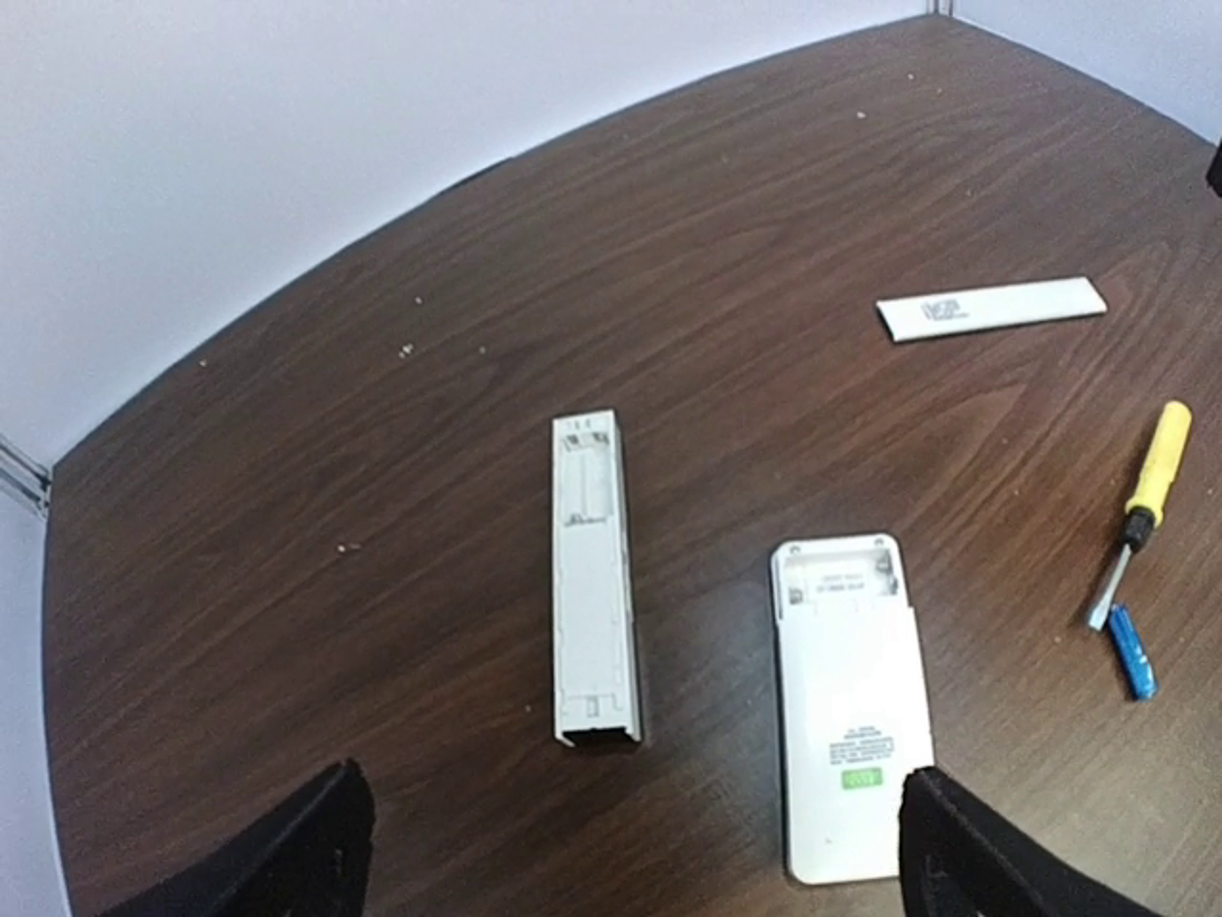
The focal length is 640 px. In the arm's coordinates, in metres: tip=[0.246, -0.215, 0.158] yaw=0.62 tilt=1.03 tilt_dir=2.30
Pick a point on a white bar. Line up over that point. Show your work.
White bar: pixel (1020, 304)
Spot straight below the gripper: (705, 839)
Error right in the picture ≈ 0.203 m
Error up in the picture ≈ 0.258 m
Picture right, in the arm's axes = (cos(yaw), sin(yaw)) = (cos(0.62), sin(0.62)) = (0.814, 0.581)
Picture up, in the arm's axes = (-sin(yaw), cos(yaw)) = (-0.581, 0.814)
Move = error right × picture right + error up × picture up = 0.203 × (0.814, 0.581) + 0.258 × (-0.581, 0.814) = (0.015, 0.328) m
New position = tip + move = (0.246, -0.215) + (0.015, 0.328) = (0.261, 0.113) m
Length of the move = √(0.015² + 0.328²) = 0.328 m
Lined up already (within 0.02 m)? 0.328 ≥ 0.02, so no
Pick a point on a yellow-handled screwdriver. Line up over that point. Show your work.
Yellow-handled screwdriver: pixel (1142, 511)
Spot straight below the gripper: (705, 839)
Error right in the picture ≈ 0.214 m
Error up in the picture ≈ 0.112 m
Picture right, in the arm's axes = (cos(yaw), sin(yaw)) = (cos(0.62), sin(0.62)) = (0.814, 0.581)
Picture up, in the arm's axes = (-sin(yaw), cos(yaw)) = (-0.581, 0.814)
Move = error right × picture right + error up × picture up = 0.214 × (0.814, 0.581) + 0.112 × (-0.581, 0.814) = (0.109, 0.216) m
New position = tip + move = (0.246, -0.215) + (0.109, 0.216) = (0.355, 0.001) m
Length of the move = √(0.109² + 0.216²) = 0.242 m
Lined up already (within 0.02 m)? 0.242 ≥ 0.02, so no
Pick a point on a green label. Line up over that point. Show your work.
Green label: pixel (863, 778)
Spot straight below the gripper: (705, 839)
Error right in the picture ≈ 0.059 m
Error up in the picture ≈ 0.017 m
Picture right, in the arm's axes = (cos(yaw), sin(yaw)) = (cos(0.62), sin(0.62)) = (0.814, 0.581)
Picture up, in the arm's axes = (-sin(yaw), cos(yaw)) = (-0.581, 0.814)
Move = error right × picture right + error up × picture up = 0.059 × (0.814, 0.581) + 0.017 × (-0.581, 0.814) = (0.038, 0.048) m
New position = tip + move = (0.246, -0.215) + (0.038, 0.048) = (0.284, -0.167) m
Length of the move = √(0.038² + 0.048²) = 0.061 m
Lined up already (within 0.02 m)? 0.061 ≥ 0.02, so no
